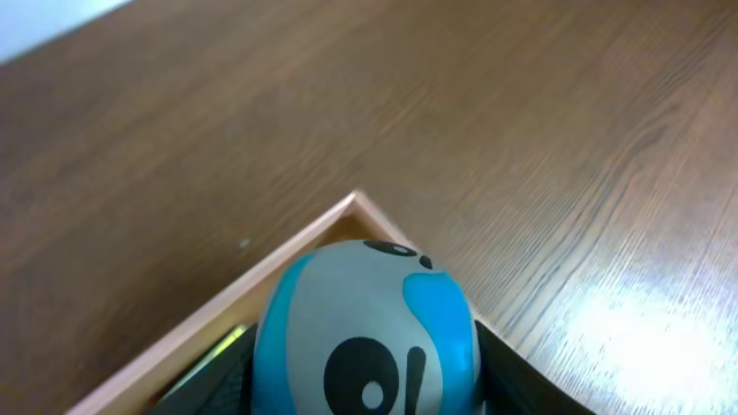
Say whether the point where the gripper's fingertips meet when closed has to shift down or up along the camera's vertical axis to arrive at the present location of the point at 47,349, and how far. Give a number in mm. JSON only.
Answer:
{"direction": "down", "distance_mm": 46}

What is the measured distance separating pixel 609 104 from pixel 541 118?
7.7 centimetres

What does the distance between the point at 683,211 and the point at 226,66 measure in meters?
0.394

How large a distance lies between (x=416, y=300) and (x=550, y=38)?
387 millimetres

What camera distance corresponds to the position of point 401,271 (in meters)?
0.081

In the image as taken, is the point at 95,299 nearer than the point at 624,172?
Yes

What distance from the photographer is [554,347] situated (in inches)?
9.75

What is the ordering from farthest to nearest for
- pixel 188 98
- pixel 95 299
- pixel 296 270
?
pixel 188 98 → pixel 95 299 → pixel 296 270

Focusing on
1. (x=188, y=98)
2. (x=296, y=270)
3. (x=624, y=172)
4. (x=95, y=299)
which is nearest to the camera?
(x=296, y=270)

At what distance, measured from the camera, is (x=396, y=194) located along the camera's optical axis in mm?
277

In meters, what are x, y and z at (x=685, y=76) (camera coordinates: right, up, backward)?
(0.318, 0.133, -0.374)

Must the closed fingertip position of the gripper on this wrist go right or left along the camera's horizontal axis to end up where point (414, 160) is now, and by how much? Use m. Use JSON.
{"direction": "right", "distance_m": 0.035}

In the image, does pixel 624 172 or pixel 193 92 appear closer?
pixel 193 92

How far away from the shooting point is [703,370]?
0.835 feet

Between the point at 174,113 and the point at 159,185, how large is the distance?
2.37 inches

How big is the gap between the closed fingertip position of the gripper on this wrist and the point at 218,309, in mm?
74

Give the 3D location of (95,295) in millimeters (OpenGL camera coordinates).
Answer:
(-166, -53, -223)

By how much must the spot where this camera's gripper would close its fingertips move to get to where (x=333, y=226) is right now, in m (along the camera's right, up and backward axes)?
(-0.015, 0.026, -0.069)

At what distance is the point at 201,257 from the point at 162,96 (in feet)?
0.444

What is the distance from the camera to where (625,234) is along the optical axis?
0.290 metres

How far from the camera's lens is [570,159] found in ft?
1.024

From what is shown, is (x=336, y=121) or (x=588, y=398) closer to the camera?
(x=588, y=398)

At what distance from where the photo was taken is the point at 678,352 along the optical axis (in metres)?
0.258

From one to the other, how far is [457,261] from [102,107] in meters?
0.283

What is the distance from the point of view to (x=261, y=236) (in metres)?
0.251

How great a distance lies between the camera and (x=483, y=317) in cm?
25.0

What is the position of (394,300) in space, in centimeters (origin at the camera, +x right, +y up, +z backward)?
(0.5, -1.9, -7.6)
